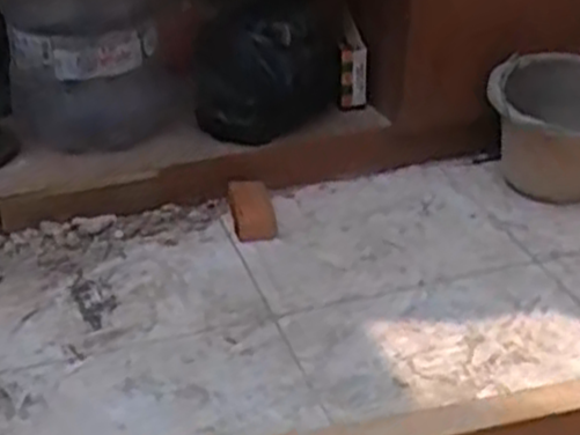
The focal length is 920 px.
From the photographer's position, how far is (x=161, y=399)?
1.088m

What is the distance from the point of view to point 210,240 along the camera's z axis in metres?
1.354

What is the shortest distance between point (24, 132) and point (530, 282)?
2.583 feet

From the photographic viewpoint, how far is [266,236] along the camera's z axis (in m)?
1.370

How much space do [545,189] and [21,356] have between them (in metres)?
0.827

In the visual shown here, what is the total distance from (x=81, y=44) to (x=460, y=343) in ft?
2.173

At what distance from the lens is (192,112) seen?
146.2 cm

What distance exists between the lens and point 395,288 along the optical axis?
1.263m

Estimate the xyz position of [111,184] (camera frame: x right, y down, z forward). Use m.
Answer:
(-0.263, -0.048, 1.350)

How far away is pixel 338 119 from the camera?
60.41 inches

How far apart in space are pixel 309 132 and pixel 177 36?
277 mm

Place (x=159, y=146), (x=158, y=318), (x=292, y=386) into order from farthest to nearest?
1. (x=159, y=146)
2. (x=158, y=318)
3. (x=292, y=386)

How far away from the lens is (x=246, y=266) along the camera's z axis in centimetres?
129.8

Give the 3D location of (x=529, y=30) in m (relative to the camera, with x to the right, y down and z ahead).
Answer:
(0.391, -0.306, 1.520)

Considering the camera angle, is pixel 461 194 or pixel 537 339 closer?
pixel 537 339

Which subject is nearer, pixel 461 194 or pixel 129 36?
pixel 129 36

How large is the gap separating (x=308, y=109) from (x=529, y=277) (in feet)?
1.466

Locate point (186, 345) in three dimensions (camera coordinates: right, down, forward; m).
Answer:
(-0.129, 0.160, 1.162)

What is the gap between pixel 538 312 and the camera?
1.230 metres

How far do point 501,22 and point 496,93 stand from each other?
8.38 inches

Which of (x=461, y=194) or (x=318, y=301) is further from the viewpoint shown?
(x=461, y=194)

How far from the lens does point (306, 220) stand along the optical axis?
4.655 ft

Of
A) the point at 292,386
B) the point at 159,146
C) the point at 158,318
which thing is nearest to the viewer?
the point at 292,386
